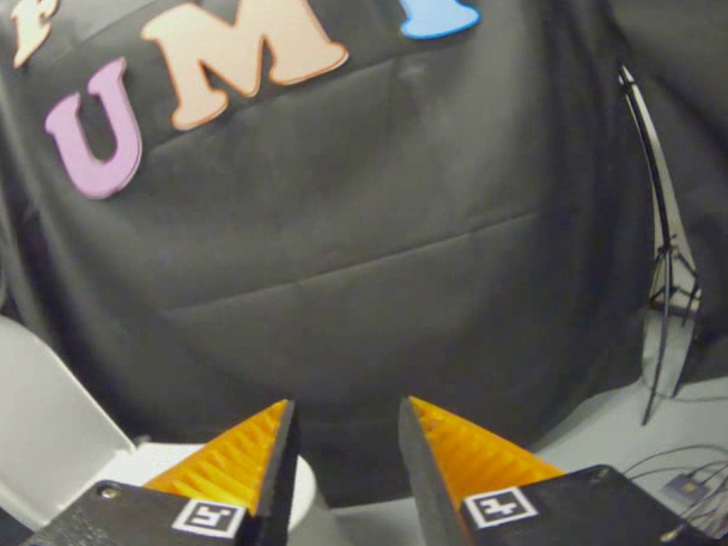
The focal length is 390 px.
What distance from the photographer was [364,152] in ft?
2.019

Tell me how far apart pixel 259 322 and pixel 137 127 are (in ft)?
1.660

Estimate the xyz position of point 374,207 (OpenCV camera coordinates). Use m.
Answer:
(0.017, -0.124, 0.634)

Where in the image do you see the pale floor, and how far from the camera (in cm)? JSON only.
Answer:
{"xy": [604, 437], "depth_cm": 65.6}

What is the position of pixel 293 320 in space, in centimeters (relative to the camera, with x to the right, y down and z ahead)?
(-12.6, 10.0, 69.1)

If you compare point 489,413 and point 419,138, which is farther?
point 489,413

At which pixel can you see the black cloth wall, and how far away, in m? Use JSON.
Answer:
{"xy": [340, 270], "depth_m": 0.663}

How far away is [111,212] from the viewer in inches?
26.32

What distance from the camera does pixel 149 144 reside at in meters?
0.626

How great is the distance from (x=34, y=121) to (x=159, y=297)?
2.088 feet

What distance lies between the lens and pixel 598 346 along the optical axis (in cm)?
75.1

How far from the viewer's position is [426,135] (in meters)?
0.602

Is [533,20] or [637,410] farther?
[637,410]

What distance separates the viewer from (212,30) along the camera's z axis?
0.551 metres

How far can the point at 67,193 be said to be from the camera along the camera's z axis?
0.674 metres

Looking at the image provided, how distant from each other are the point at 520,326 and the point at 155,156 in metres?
0.792

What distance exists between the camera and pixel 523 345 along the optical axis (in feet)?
2.289

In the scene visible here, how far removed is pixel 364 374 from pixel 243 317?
25.6 cm
